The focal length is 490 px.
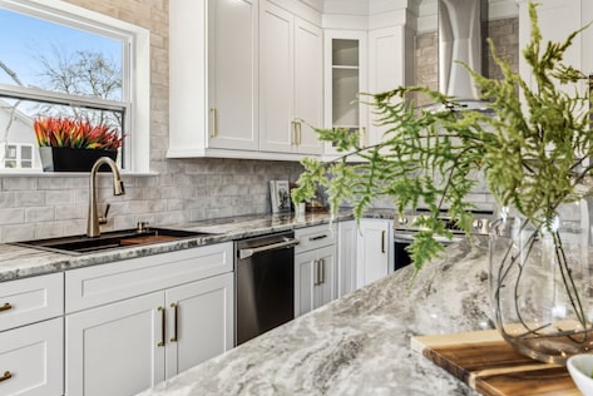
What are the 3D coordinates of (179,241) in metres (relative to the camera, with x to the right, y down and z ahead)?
(-0.54, 0.20, 2.27)

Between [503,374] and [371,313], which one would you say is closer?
[503,374]

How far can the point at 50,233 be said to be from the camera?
92.7 inches

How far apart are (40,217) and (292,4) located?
2384 millimetres

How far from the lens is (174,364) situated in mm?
2268

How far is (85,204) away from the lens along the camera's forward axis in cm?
253

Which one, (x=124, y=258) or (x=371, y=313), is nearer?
(x=371, y=313)

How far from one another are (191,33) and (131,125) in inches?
26.2

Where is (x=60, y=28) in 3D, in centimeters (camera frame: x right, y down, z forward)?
(-124, -89, 249)

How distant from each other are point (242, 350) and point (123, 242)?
1853 millimetres

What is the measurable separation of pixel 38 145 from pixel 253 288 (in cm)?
135

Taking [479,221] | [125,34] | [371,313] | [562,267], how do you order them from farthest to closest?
[479,221]
[125,34]
[371,313]
[562,267]

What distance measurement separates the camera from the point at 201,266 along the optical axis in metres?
2.39

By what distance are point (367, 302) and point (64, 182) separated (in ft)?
5.94

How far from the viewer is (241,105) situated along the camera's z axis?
10.4 ft

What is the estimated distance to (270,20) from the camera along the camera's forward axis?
340cm

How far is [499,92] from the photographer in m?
0.65

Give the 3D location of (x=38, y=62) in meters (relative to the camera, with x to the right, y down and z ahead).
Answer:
(-1.31, -0.69, 2.39)

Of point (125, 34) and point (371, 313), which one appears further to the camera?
point (125, 34)

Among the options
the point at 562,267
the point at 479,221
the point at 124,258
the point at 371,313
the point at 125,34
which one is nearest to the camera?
the point at 562,267

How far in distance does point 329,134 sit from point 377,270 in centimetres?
321

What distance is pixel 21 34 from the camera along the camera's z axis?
7.56 feet

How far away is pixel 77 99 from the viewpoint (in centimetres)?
256
